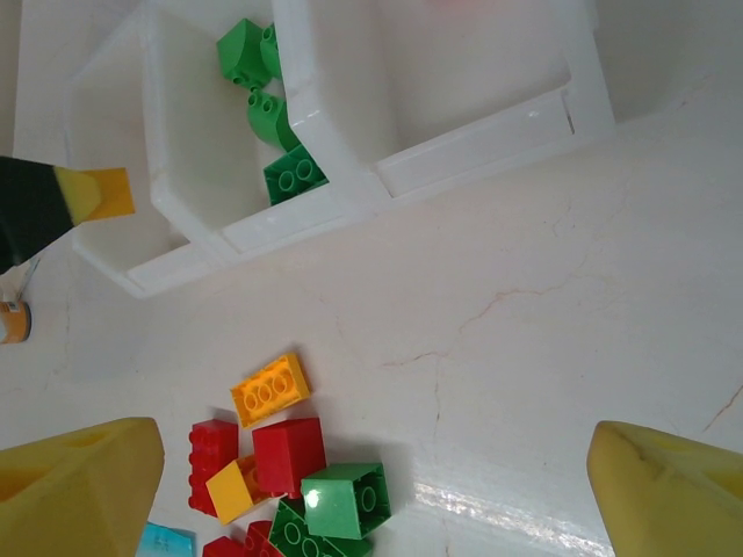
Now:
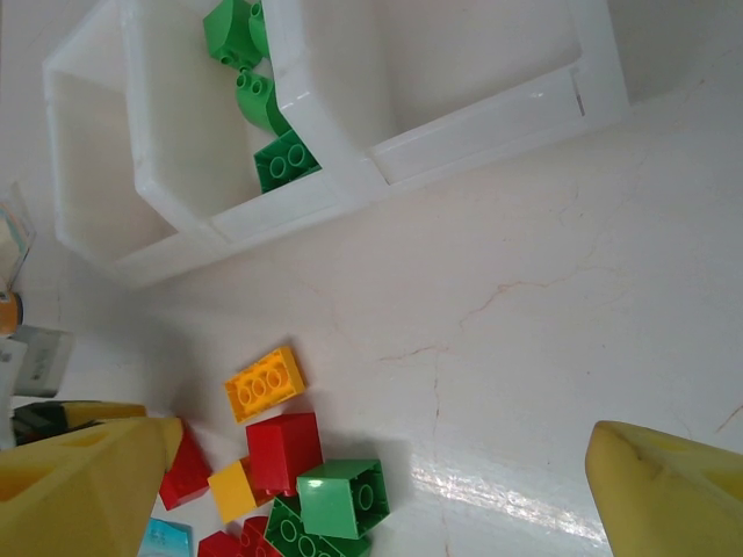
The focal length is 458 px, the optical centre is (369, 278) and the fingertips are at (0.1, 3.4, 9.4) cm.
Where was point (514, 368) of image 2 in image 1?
[512, 372]
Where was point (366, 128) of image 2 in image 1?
[371, 144]
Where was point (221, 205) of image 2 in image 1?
[231, 217]
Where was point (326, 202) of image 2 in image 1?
[333, 214]
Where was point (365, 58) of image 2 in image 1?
[370, 79]
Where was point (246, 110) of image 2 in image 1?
[256, 127]
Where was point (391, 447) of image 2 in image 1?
[393, 450]
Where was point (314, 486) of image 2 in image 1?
[318, 488]
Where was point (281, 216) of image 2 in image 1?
[289, 227]
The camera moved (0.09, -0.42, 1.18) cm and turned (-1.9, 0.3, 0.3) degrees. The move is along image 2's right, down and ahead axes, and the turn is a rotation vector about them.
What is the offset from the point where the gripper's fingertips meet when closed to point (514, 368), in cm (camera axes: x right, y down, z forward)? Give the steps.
In image 1: (512, 372)
Lens distortion: small
Without the rotation = (512, 372) rotated by (1.9, -0.3, -0.3) degrees = (509, 355)
Shift in y = 355 - 368 = -13 px
Pixels from centre = 355 - 278 = 77 px
Depth = (focal length * move down - pixels from centre * move ahead) / shift = (458 * (-0.42) - 77 * 1.18) / (-13) = (-192.36 - 90.86) / (-13) = -283.22 / (-13) = 21.8 cm
Right of the camera = (x - centre x) * depth / focal length = (514 - 369) * 21.8 / 458 = 6.9 cm
Down from the camera = (y - centre y) * depth / focal length = (368 - 278) * 21.8 / 458 = 4.3 cm
Offset = (right, down, depth) - fingertips = (6.9, 4.3, 21.8) - (0.1, 3.4, 9.4) = (6.8, 0.9, 12.4) cm
Between the fingers? no
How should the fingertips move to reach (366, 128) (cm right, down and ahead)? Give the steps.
In image 1: (371, 144)
Lens distortion: small
Without the rotation = (371, 144) rotated by (1.9, -0.3, -0.3) degrees = (368, 127)
Shift in x = 368 - 366 = 2 px, too small to triangulate
Depth ~ 22.1 cm
Right of the camera = (x - centre x) * depth / focal length = (366 - 369) * 22.1 / 458 = -0.1 cm
Down from the camera = (y - centre y) * depth / focal length = (128 - 278) * 22.1 / 458 = -7.2 cm
Offset = (right, down, depth) - fingertips = (-0.1, -7.2, 22.1) - (0.1, 3.4, 9.4) = (-0.2, -10.6, 12.7) cm
Between the fingers? no
